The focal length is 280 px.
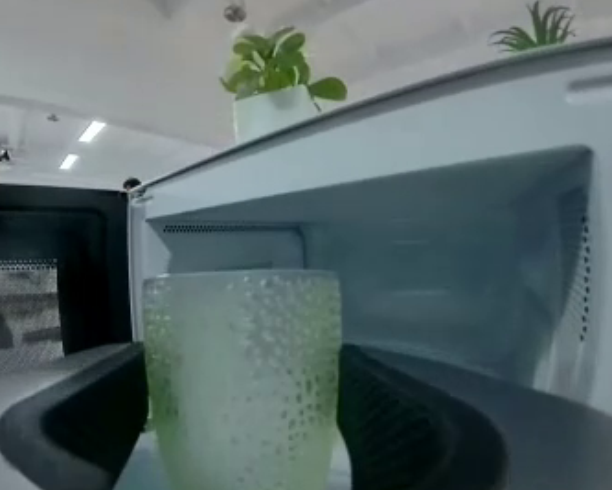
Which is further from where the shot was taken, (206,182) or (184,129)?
(184,129)

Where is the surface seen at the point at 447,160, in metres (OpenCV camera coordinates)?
(0.050, -0.028, 0.092)

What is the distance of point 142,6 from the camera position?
1.971m

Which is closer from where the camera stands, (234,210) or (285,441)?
(285,441)

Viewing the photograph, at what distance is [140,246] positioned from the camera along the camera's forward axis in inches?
8.63

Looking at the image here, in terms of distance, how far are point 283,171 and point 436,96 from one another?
74 mm

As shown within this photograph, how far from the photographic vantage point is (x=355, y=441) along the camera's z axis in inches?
2.94

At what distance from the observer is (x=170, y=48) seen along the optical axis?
232.9cm

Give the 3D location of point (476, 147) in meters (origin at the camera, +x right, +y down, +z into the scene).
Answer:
(0.058, -0.031, 0.086)

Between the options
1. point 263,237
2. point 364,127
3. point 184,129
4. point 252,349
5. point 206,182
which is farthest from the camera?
point 184,129

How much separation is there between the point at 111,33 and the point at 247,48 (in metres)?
2.992

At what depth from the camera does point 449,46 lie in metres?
3.175

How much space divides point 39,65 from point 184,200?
8.992ft

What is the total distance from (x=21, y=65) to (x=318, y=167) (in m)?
2.829

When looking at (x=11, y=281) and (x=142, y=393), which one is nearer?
(x=142, y=393)

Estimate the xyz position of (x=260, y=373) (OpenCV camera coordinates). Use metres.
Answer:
(-0.011, 0.035, 0.071)

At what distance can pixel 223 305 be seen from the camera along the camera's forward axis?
0.070m

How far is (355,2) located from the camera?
2.556m

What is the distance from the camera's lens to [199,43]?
263.1cm

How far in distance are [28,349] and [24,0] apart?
3109mm

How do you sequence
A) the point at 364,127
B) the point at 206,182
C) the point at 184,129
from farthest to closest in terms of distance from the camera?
the point at 184,129 → the point at 206,182 → the point at 364,127

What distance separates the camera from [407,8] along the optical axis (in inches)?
102.25

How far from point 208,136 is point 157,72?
92.4 centimetres
